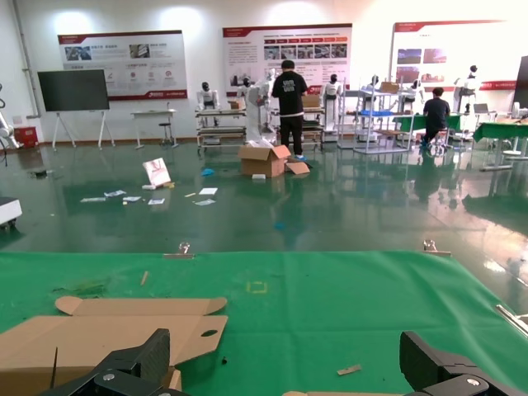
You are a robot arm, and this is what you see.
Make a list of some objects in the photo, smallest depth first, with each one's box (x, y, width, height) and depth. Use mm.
small cardboard scrap: [337, 365, 24, 10]; 437 mm
open cardboard box: [0, 297, 228, 99]; 500 mm
small cardboard scrap: [143, 158, 28, 29]; 4038 mm
open cardboard box: [238, 145, 52, 32]; 4339 mm
white humanoid robot: [246, 69, 30, 74]; 5889 mm
white humanoid robot: [454, 65, 26, 49]; 6514 mm
white humanoid robot: [390, 79, 35, 35]; 6545 mm
red box: [14, 127, 24, 21]; 6648 mm
wall poster board: [390, 20, 135, 72]; 6707 mm
black display screen: [38, 70, 72, 41]; 6741 mm
wall poster board: [58, 31, 129, 70]; 6881 mm
white humanoid robot: [320, 73, 22, 61]; 6936 mm
wall poster board: [223, 24, 129, 72]; 7116 mm
white humanoid robot: [197, 82, 24, 63]; 7239 mm

